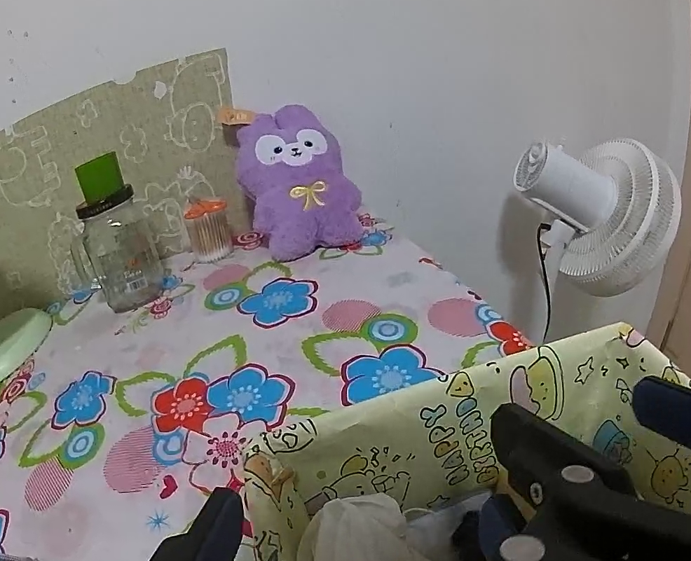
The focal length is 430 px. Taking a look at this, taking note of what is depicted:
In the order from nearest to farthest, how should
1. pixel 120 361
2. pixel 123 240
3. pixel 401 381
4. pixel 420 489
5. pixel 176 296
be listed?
pixel 420 489 < pixel 401 381 < pixel 120 361 < pixel 123 240 < pixel 176 296

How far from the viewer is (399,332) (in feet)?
1.20

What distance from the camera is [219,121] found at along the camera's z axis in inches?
22.17

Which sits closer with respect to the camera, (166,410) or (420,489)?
(420,489)

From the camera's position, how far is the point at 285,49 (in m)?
0.55

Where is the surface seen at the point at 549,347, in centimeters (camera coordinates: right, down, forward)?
(9.1, 2.6, 17.6)

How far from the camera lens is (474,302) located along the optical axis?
15.55 inches

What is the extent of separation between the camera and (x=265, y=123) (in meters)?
0.55

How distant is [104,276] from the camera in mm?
450

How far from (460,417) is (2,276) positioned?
67.6 cm

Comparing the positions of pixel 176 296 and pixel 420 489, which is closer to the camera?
pixel 420 489

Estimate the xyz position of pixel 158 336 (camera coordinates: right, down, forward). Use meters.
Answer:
(-0.193, 0.050, 0.414)

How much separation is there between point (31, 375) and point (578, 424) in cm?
52.8

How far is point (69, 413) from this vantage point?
32.7 cm

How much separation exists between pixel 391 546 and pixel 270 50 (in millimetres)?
609

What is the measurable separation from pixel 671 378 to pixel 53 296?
0.73m

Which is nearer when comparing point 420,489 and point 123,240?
point 420,489

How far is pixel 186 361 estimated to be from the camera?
36.8cm

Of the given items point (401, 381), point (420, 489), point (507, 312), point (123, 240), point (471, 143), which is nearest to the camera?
point (420, 489)

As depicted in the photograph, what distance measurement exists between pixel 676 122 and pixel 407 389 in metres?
1.15

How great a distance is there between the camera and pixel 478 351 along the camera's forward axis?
331 mm

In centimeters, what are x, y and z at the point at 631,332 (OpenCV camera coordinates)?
(14.2, 1.8, 18.1)

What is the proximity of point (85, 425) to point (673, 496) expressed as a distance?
16.64 inches
